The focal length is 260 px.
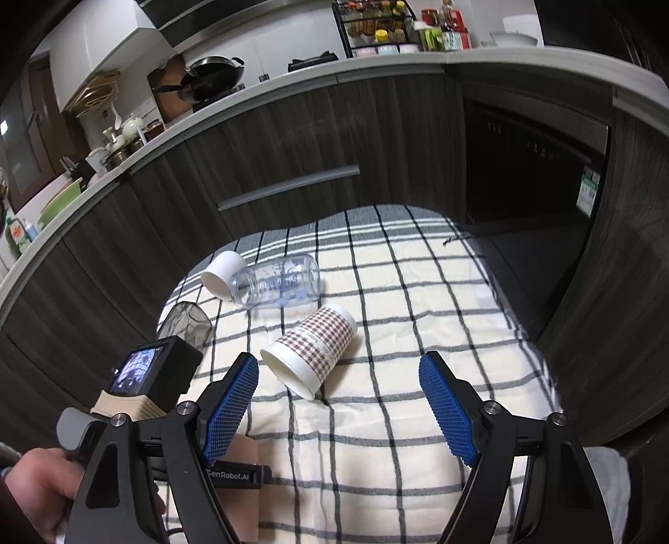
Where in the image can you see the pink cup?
(245, 450)

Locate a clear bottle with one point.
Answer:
[275, 283]

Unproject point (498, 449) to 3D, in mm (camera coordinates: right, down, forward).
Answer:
(48, 49, 55)

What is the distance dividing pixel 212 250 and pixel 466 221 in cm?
114.9

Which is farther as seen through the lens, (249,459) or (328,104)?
(328,104)

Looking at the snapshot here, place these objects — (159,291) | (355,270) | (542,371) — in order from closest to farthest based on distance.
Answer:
(542,371)
(355,270)
(159,291)

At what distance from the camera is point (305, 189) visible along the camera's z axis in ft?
3.03

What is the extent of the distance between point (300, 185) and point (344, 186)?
0.17 metres

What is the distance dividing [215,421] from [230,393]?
1.5 centimetres

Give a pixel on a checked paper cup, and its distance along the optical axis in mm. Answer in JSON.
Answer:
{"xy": [314, 346], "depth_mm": 244}

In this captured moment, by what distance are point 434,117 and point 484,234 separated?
1.510ft

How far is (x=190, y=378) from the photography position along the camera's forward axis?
5.54 inches

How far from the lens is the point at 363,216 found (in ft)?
1.62

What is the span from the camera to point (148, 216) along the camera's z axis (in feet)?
3.10

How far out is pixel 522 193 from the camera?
503 mm

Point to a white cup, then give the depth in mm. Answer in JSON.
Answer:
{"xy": [223, 272], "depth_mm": 379}

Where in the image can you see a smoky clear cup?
[185,324]

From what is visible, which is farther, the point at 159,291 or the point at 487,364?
the point at 159,291

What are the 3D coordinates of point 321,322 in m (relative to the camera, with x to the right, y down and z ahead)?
(-0.017, 0.036, 0.264)

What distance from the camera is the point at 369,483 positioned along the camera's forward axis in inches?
7.27

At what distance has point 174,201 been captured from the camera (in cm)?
91.2

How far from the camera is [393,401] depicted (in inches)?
9.44
